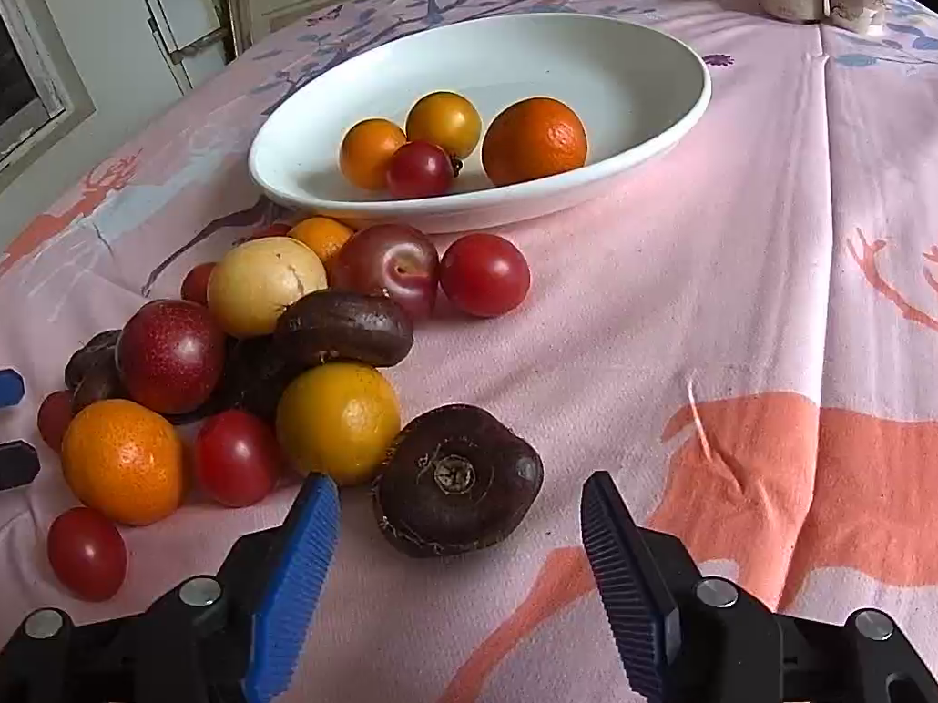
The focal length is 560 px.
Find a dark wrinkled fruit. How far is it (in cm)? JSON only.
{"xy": [460, 480], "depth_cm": 14.0}
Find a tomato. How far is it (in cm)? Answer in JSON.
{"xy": [481, 275], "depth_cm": 18.9}
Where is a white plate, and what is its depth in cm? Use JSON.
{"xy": [632, 81], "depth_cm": 30.0}
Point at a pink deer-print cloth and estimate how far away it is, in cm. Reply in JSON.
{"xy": [870, 344], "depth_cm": 15.4}
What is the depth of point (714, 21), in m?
0.40
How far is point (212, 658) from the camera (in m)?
0.06
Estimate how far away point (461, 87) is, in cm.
35.2
